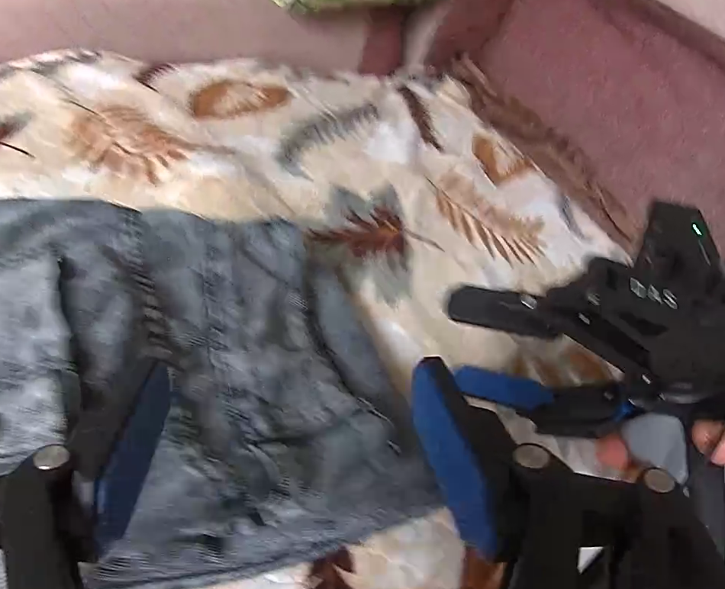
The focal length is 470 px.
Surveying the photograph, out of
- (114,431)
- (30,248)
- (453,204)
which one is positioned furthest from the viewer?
(453,204)

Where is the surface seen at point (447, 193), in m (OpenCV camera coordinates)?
(0.096, -0.109, 0.504)

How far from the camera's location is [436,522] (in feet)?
0.78

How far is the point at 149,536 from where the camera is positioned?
165 millimetres

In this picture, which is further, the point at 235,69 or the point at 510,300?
the point at 235,69

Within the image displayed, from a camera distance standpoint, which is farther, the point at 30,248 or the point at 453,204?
the point at 453,204

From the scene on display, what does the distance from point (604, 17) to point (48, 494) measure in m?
0.85

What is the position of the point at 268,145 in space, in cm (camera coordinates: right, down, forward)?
(-9.6, -15.4, 45.9)

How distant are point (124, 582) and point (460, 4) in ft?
3.00

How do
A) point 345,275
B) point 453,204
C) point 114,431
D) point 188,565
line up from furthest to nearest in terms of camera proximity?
point 453,204 → point 345,275 → point 188,565 → point 114,431

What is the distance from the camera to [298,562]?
0.20 metres

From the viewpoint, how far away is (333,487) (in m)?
0.22

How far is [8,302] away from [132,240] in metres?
0.08

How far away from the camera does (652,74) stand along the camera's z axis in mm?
551

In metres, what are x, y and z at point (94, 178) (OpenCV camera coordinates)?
(-0.224, -0.095, 0.337)

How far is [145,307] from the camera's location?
21.0 cm

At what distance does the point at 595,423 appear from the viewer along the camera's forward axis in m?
0.24

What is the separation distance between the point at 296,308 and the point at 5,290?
16.1 centimetres

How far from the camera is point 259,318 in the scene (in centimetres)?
24.7

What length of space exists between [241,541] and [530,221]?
0.47m

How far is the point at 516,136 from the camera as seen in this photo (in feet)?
2.37

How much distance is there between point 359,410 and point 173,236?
5.61 inches

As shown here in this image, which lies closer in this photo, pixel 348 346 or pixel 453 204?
pixel 348 346
